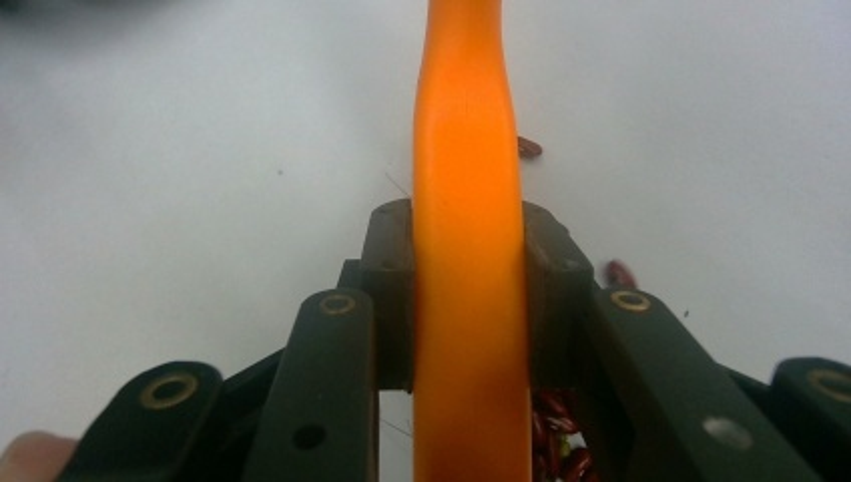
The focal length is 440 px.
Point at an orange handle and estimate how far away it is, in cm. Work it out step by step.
Position in the image: (470, 378)
Edges: (414, 240), (522, 240)
Size in pixels = 522 - 414 = 108 px
True size ≈ 2.2 cm
Depth = focal length · true size / size in pixels = 440 · 2.2 / 108 = 9.0 cm
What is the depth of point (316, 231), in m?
0.174
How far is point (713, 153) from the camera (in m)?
0.161
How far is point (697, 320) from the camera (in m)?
0.150
